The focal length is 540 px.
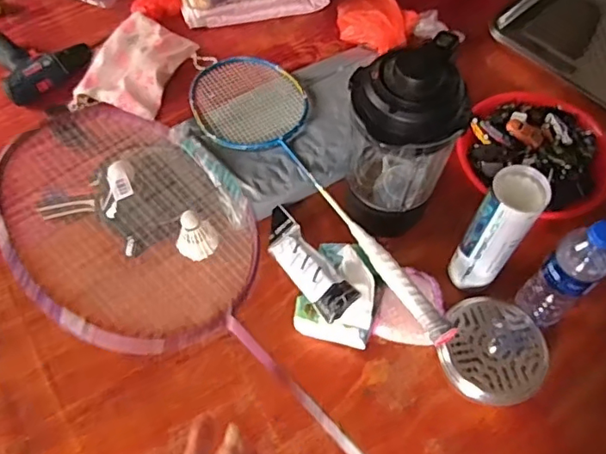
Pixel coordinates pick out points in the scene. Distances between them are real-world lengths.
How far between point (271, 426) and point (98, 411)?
0.23 metres

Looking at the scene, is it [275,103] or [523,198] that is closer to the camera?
[523,198]

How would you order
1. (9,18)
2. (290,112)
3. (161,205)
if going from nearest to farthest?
(161,205) < (290,112) < (9,18)

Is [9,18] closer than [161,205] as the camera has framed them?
No

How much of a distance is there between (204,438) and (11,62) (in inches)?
33.93

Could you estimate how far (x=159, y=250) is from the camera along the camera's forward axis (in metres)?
0.82

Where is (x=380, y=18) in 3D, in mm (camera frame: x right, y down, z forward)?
(142, -386, 1001)

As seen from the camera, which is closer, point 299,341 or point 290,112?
point 299,341

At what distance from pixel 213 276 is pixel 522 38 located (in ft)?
2.45

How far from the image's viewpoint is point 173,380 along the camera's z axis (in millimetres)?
739

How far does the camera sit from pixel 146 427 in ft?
2.34

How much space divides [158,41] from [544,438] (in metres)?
0.90

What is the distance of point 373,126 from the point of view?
65.6 cm

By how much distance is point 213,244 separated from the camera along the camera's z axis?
82.7cm

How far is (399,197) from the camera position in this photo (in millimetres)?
781

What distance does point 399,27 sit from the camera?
38.96 inches

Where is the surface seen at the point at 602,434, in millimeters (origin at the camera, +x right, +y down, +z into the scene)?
(393, 273, 711)

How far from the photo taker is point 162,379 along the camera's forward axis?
0.74m

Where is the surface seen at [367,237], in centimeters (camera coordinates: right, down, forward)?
(9.0, 1.5, 76.1)

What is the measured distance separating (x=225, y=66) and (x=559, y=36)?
25.66 inches

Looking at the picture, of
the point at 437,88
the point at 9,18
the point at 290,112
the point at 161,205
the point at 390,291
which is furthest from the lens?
the point at 9,18

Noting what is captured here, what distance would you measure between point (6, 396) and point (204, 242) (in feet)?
1.10

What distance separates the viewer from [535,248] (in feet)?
2.85
